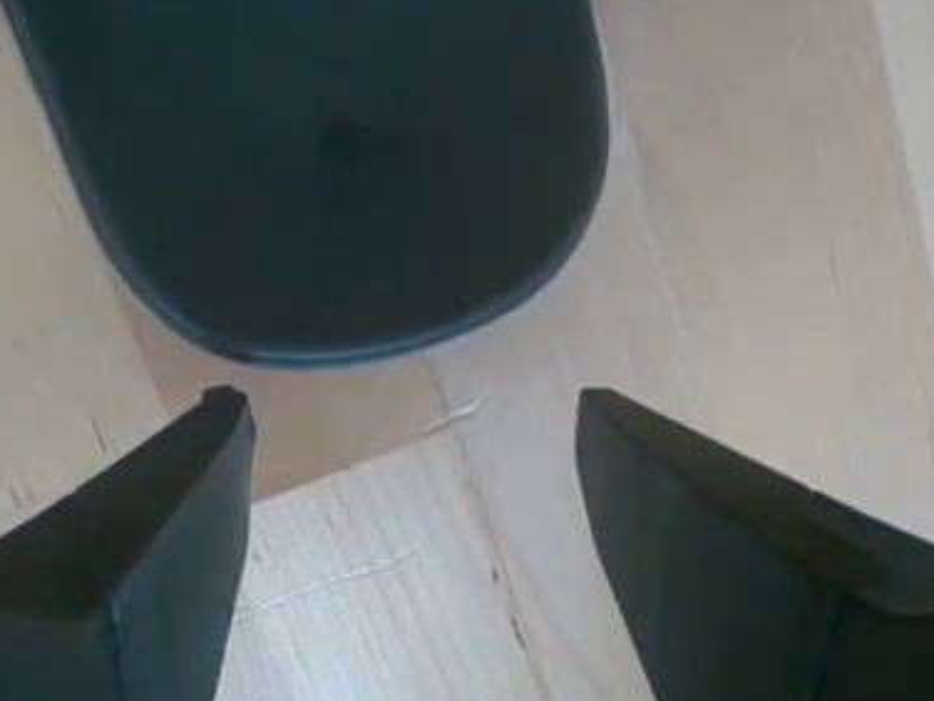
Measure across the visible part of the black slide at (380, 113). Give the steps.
True span ≈ 8.9 cm
Endpoints: (50, 113), (604, 113)
Span in pixels = 604 − 50 = 554 px
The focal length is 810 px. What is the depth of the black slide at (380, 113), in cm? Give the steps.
Distance = focal length × true span ÷ span in pixels = 810 × 8.9 ÷ 554 = 13.0 cm
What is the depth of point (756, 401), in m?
0.151
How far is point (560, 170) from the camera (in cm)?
13.4
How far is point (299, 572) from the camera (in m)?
0.150
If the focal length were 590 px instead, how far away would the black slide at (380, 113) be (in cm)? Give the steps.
Distance = focal length × true span ÷ span in pixels = 590 × 8.9 ÷ 554 = 9.5 cm
